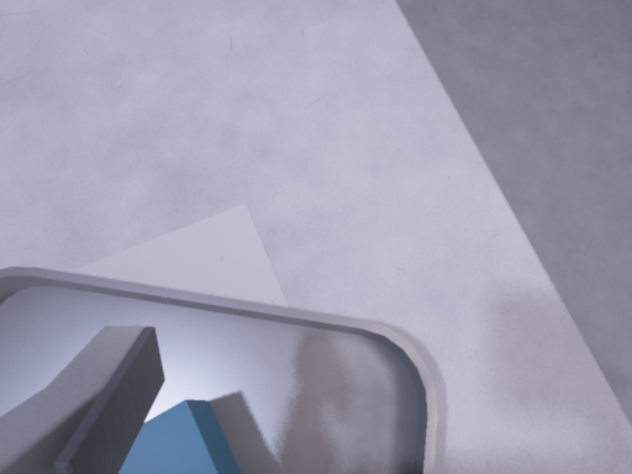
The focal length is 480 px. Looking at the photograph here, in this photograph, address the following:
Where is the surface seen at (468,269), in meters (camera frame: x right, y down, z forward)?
(0.068, 0.015, 0.213)

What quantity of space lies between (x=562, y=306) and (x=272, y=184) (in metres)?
0.142

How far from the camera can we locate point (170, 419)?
0.523 ft

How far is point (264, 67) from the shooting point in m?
0.251

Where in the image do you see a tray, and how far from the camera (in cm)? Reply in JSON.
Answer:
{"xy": [254, 365], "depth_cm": 19.8}

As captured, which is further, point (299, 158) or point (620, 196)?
point (620, 196)

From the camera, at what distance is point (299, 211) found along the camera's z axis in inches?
8.80

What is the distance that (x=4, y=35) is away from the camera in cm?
25.9

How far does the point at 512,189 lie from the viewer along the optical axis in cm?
116.2

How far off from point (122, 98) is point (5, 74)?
0.062 m

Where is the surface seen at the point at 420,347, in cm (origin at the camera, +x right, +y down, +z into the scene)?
(4.4, 4.6, 20.3)

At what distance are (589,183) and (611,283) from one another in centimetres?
25.5

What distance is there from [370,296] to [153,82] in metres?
0.155

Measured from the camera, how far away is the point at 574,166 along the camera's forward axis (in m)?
1.181

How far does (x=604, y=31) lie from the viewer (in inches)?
51.97

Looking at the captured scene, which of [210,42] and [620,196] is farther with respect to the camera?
[620,196]

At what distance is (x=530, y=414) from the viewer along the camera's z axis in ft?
0.635

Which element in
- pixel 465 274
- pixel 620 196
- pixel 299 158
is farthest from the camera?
pixel 620 196
